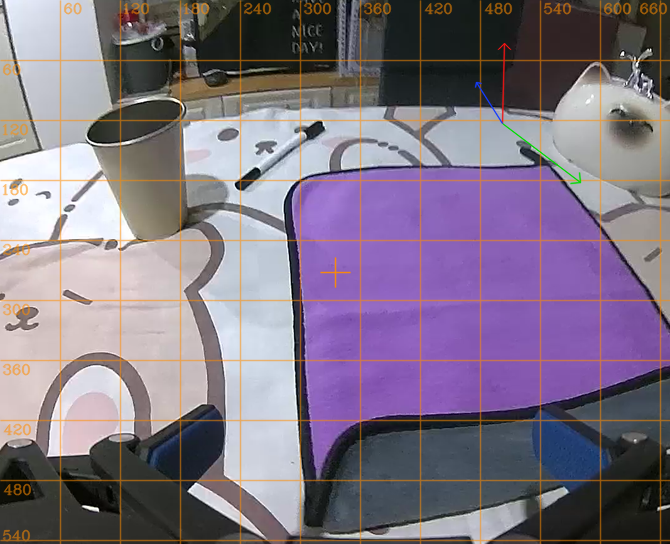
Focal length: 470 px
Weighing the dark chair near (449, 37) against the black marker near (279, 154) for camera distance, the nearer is the black marker.
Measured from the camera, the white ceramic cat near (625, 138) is 426 millimetres away.
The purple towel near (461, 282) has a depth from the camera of 343 millimetres.
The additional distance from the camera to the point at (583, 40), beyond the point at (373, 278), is 1306 millimetres.
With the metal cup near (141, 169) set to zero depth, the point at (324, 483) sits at -120 millimetres.
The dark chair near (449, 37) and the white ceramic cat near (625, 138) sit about 780 millimetres from each other.
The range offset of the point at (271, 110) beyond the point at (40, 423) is 301 millimetres.
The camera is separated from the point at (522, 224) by 398 millimetres.
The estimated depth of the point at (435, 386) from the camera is 276 millimetres.
